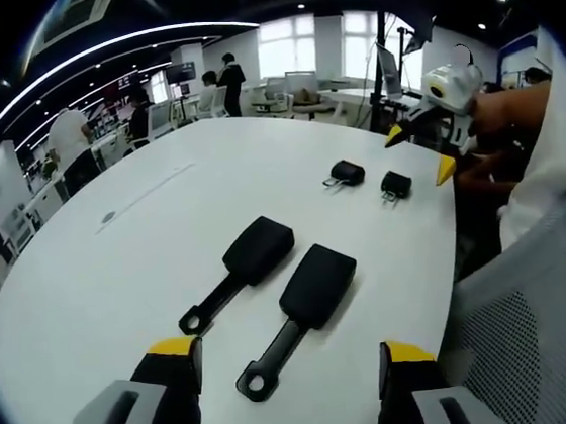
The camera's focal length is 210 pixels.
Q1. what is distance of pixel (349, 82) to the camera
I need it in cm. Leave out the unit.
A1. 384.1

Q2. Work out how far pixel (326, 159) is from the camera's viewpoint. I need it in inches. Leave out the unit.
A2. 17.8

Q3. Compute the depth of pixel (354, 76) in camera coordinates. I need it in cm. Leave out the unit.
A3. 373.8

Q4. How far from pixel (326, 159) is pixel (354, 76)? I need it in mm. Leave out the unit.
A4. 4568

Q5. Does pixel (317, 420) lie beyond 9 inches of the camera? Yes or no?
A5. No

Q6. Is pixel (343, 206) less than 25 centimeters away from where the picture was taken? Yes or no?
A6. No

